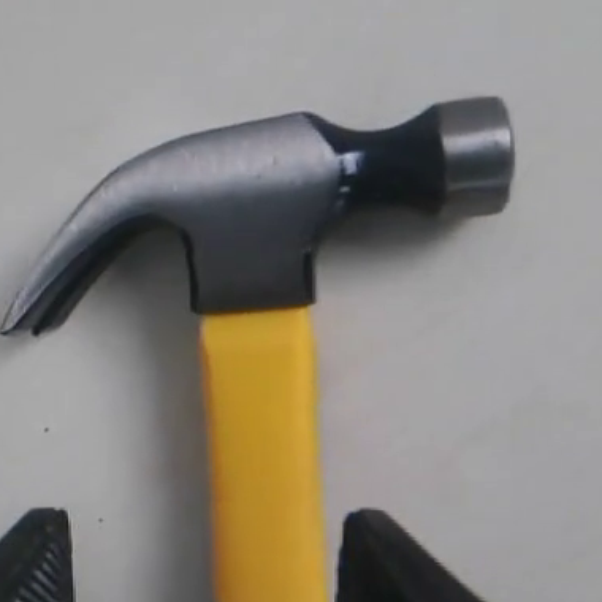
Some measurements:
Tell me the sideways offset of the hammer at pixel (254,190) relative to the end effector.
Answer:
right 1.1 cm
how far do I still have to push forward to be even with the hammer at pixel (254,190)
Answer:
5.7 cm
